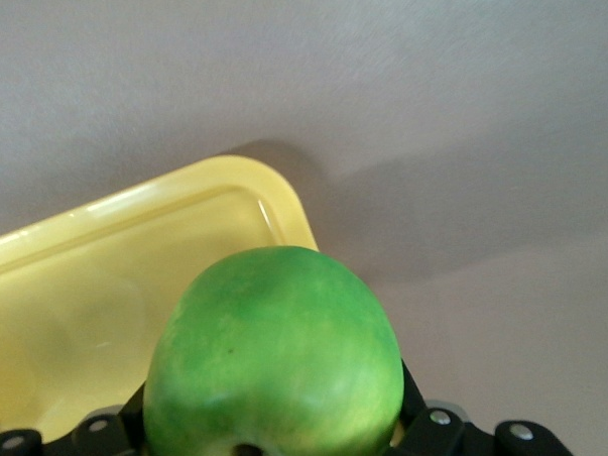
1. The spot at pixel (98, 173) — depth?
0.223 m
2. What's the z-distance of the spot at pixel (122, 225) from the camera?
0.225 m
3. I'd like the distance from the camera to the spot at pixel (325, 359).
0.099 m
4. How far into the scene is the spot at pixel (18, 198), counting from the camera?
0.228 m
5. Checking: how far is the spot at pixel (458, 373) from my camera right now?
0.272 m
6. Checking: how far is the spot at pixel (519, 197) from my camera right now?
0.226 m
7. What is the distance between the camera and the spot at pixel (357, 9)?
0.192 m
